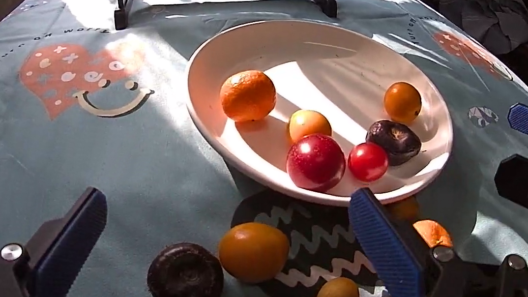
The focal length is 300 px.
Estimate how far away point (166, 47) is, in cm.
36.0
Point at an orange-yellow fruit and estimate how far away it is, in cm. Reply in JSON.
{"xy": [402, 102], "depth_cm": 24.5}
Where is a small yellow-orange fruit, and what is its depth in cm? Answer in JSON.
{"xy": [309, 126], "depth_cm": 21.5}
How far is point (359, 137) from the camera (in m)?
0.248
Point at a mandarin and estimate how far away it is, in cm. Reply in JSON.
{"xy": [247, 95], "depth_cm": 23.1}
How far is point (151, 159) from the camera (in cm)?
23.2
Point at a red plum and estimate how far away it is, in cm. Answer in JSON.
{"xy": [315, 162], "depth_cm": 18.6}
